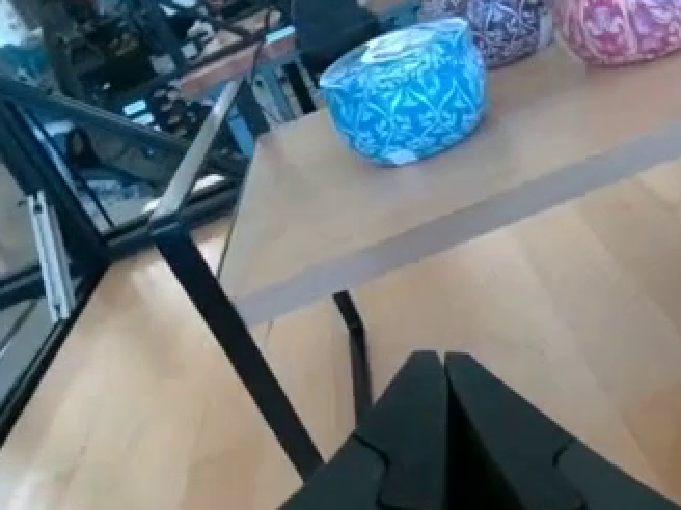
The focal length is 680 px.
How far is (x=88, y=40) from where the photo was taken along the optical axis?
2163 mm

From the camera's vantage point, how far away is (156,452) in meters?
0.434

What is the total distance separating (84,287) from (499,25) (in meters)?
0.603

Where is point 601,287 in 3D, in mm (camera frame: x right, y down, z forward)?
(153, 19, 384)

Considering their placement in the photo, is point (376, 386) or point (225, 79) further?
point (225, 79)

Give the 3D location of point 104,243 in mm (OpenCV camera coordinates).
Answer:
(-274, -13, 808)

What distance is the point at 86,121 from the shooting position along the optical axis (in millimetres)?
737

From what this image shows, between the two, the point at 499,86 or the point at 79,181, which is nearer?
the point at 499,86

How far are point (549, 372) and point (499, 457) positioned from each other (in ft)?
0.956

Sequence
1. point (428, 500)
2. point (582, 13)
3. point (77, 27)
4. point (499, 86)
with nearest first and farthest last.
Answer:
point (428, 500) → point (582, 13) → point (499, 86) → point (77, 27)

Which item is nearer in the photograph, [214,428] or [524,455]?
[524,455]

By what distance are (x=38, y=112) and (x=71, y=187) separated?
94 mm

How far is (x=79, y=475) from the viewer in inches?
17.73

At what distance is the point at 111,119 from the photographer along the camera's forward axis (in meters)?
0.751

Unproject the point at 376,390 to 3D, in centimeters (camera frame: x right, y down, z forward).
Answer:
(2.2, 7.9, 39.2)

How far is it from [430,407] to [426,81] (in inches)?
6.84

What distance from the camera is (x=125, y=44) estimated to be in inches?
86.84

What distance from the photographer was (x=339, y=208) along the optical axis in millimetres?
247

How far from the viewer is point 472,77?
0.802 feet

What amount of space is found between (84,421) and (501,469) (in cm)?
50.1

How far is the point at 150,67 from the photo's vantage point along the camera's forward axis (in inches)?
86.97

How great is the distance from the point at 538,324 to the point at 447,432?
0.320 m

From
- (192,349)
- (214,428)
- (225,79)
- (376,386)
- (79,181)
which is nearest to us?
(376,386)
